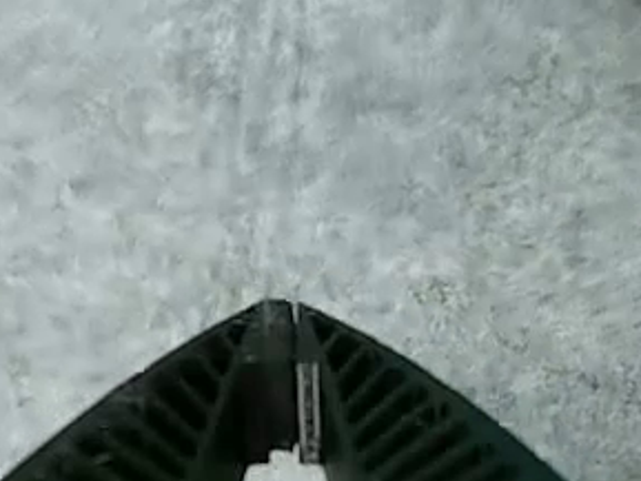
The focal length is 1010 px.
Operator: Give the depth of the surface at (38, 269) relative to the camera. [m] Answer in JSON.
Robot: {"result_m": 0.218}
Operator: Please report the distance between the lens and the surface at (38, 156). [m] Answer in JSON.
Robot: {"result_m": 0.207}
Operator: please estimate depth for the surface at (158, 12)
[m] Answer in JSON.
Robot: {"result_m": 0.194}
